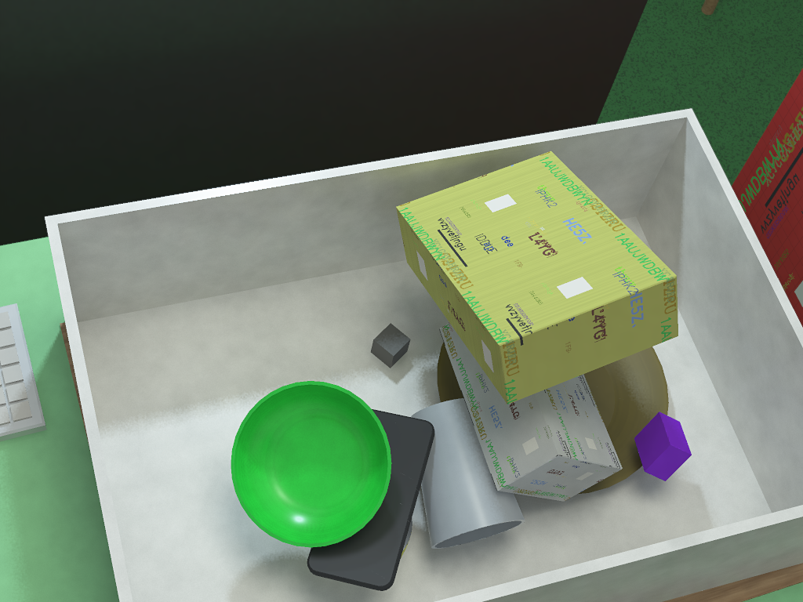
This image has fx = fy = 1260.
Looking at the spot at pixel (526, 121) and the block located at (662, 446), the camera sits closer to the block located at (662, 446).
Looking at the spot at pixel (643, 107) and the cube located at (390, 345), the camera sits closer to the cube located at (390, 345).
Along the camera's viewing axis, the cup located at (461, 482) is 1058 mm out.
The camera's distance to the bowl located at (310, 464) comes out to 1051 mm.
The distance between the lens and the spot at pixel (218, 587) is 1070 mm.
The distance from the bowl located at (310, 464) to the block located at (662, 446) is 314 mm.
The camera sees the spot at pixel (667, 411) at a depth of 1189 mm.
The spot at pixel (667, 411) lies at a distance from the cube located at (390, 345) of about 270 mm.
